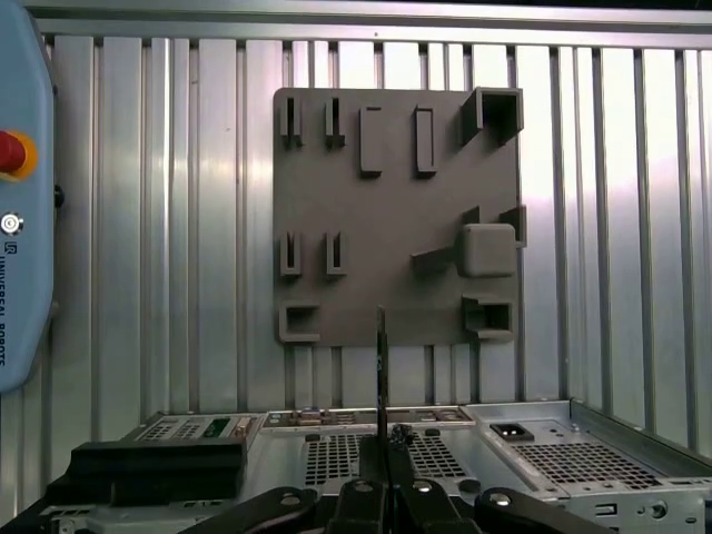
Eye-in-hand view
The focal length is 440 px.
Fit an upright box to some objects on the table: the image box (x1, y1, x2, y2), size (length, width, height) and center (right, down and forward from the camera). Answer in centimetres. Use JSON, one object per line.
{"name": "gray plastic fixture board", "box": [274, 88, 526, 346], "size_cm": [21.2, 20.2, 14.2], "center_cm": [3.8, -4.6, 30.4]}

